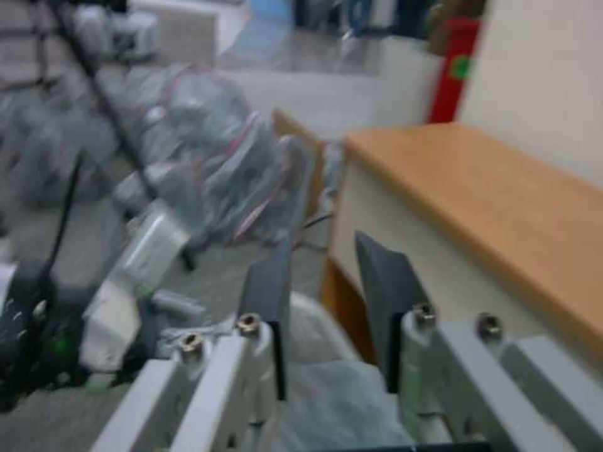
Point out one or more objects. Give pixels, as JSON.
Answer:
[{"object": "bag", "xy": [339, 402]}]

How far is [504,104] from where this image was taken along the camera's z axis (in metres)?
0.596

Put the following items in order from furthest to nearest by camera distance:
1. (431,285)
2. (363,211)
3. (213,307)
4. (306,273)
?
(306,273) → (213,307) → (363,211) → (431,285)

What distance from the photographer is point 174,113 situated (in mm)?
984

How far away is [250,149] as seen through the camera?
2.947 ft

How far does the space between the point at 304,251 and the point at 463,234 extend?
0.687m

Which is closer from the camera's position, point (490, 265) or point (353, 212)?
point (490, 265)

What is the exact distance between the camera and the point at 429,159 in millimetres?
430

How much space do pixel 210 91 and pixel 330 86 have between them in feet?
5.243

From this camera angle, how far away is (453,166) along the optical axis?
42.2 centimetres

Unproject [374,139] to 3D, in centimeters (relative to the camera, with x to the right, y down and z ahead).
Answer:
(10.4, -9.7, 45.9)

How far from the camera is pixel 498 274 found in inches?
11.94

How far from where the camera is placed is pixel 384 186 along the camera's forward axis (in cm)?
42.1

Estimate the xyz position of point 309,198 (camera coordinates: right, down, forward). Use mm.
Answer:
(18, -71, 1032)

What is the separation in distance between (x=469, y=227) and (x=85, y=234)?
3.097ft

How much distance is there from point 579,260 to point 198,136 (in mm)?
944

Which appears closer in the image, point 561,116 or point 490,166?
point 490,166

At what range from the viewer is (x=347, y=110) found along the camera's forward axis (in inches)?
83.81
